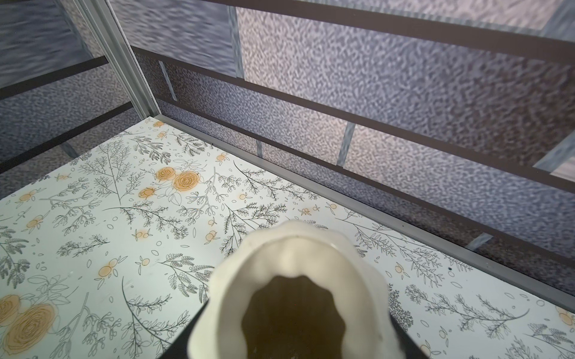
Give the horizontal offset in the image from the fingertips to the white vase. In mm, please. Answer in a sentence.

My estimate is 15 millimeters right.

How far is the white vase from me, looking through this camera (mm)? Tell me briefly.

88 millimeters from the camera.

